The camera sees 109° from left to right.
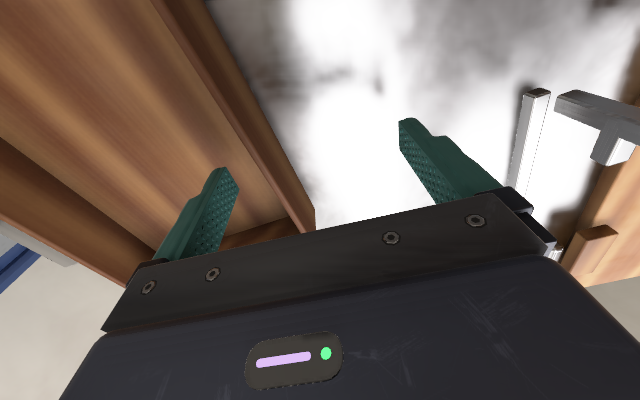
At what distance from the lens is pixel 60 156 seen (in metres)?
0.17

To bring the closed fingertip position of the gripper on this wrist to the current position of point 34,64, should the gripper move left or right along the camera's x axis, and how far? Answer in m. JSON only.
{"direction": "left", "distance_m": 0.163}

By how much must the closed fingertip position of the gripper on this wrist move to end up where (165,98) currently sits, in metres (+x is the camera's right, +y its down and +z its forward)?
(-0.096, -0.039, 0.002)

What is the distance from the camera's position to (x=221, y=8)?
0.14m

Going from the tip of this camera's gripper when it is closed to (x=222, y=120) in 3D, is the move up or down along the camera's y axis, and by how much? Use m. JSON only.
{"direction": "up", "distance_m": 0.028}

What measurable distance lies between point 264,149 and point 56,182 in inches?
7.05

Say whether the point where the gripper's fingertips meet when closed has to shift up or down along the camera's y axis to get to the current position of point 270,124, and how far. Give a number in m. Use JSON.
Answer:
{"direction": "up", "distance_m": 0.032}

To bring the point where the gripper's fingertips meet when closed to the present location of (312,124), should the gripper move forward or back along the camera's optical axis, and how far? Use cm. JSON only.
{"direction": "forward", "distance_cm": 3.4}

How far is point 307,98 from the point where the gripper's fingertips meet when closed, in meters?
0.05

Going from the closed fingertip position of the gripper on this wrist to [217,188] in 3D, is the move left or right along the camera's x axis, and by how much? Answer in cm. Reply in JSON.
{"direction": "left", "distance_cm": 5.4}

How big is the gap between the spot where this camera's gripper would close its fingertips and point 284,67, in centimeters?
6.6

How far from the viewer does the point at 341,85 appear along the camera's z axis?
0.549ft

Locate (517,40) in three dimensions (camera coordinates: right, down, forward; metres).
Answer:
(0.133, -0.107, 0.156)

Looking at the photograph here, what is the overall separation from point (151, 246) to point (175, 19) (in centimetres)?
22.3

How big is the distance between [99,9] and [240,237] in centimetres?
17.7

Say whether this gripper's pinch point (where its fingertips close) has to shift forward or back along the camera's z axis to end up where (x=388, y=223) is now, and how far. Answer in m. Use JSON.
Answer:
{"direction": "back", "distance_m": 0.087}

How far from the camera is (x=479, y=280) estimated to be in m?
0.05

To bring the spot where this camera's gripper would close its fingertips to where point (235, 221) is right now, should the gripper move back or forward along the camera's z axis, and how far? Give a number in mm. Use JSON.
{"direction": "forward", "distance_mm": 74}

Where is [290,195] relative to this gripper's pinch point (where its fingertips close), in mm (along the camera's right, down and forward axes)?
(-16, 24, 16)

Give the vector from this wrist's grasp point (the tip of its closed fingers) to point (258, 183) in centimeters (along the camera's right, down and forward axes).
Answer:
(-4.7, 1.3, 4.8)
